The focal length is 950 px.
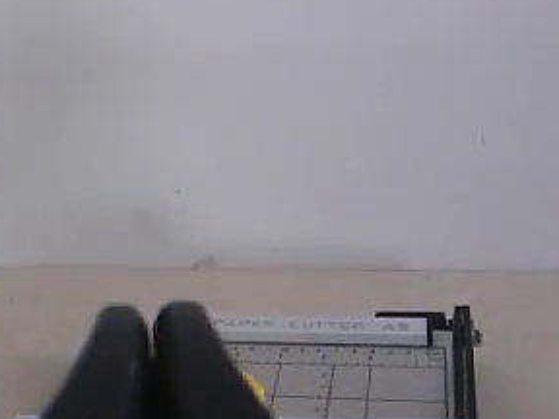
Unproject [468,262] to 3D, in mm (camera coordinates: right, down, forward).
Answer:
(138, 38, 740)

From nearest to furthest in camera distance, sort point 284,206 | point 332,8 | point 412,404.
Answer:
1. point 412,404
2. point 332,8
3. point 284,206

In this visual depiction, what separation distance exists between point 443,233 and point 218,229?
0.169 m

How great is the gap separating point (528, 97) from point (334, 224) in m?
0.168

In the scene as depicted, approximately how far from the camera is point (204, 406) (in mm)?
92

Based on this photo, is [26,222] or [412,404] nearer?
[412,404]

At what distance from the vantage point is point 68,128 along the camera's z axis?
0.734 metres

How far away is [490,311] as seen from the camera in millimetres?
681

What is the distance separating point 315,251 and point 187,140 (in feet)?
0.431

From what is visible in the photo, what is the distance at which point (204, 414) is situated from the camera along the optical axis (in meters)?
0.091

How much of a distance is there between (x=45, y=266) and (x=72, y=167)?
0.336ft

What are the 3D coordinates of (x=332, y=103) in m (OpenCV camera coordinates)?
(0.038, -0.076, 0.694)

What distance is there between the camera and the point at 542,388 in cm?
59.7

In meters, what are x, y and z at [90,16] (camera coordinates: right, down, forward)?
(-0.138, -0.142, 0.686)

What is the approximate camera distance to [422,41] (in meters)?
0.664

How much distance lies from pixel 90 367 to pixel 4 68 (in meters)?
0.659

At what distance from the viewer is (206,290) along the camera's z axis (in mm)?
739

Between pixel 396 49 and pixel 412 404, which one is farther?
pixel 396 49

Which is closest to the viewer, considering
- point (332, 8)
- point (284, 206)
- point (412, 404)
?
point (412, 404)

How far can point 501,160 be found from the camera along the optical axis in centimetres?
69.8

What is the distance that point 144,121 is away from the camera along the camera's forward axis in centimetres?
72.2

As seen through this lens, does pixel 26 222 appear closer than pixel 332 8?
No

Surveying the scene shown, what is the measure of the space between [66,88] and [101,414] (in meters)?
0.654
